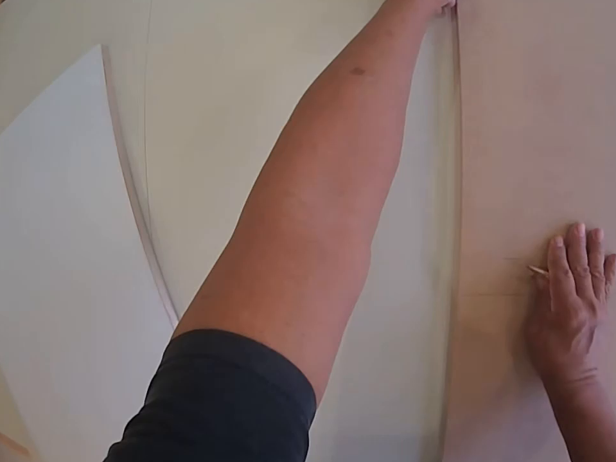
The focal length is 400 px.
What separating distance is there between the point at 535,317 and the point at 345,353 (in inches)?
8.20

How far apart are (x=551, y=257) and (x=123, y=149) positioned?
0.534m

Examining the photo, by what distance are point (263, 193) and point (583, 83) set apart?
1.224 ft

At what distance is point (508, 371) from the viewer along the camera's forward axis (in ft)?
1.220

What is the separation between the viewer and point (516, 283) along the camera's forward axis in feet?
1.202

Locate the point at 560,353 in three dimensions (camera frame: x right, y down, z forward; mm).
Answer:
(240, 120, 311)

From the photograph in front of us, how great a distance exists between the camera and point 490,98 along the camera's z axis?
0.367m

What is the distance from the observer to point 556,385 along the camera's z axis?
31.3 cm

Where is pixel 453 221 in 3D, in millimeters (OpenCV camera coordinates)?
(150, -10, 390)

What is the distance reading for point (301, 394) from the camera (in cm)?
18.2

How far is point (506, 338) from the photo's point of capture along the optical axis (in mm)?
370

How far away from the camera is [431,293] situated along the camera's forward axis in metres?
0.399

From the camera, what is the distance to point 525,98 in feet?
1.174

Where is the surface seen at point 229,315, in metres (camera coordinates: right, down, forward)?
(-0.039, 0.040, 0.187)

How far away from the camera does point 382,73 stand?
0.263 meters

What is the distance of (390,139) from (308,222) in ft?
0.306
